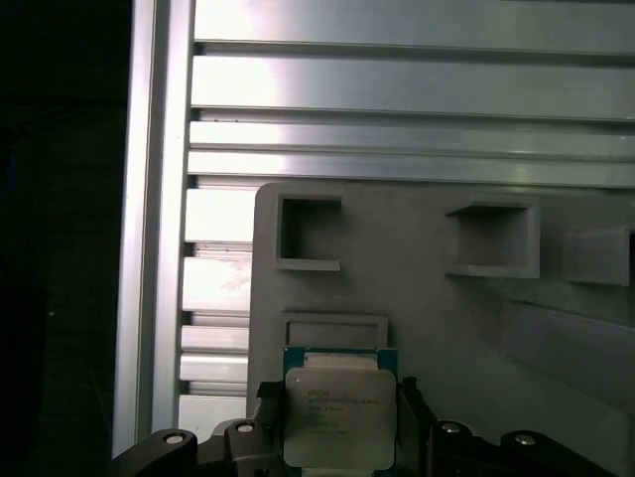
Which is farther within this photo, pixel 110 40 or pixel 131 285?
pixel 110 40

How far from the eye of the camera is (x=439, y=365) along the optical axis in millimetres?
220

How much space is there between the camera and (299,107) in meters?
0.232

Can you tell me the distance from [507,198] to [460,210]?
2.4 centimetres

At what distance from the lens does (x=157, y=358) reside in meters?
0.228

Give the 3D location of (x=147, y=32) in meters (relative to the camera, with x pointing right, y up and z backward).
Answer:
(-0.100, 0.125, -0.232)

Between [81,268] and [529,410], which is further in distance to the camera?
[81,268]

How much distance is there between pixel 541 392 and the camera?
22.0 centimetres

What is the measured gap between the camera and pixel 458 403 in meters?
0.220

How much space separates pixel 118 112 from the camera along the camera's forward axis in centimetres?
107.5

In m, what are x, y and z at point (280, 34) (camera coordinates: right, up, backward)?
(-0.021, 0.125, -0.234)

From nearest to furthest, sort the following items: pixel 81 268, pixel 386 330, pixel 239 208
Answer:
pixel 386 330
pixel 239 208
pixel 81 268

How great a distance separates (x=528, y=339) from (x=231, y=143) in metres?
0.193

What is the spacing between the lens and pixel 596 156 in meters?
0.231

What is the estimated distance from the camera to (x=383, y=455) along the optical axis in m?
0.149

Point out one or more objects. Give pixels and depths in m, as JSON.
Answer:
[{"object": "cpu", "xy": [340, 417], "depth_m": 0.148}, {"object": "grey tray", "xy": [445, 329], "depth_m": 0.221}]

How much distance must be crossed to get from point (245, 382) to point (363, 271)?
0.093 m

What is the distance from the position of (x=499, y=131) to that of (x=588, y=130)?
0.054 meters
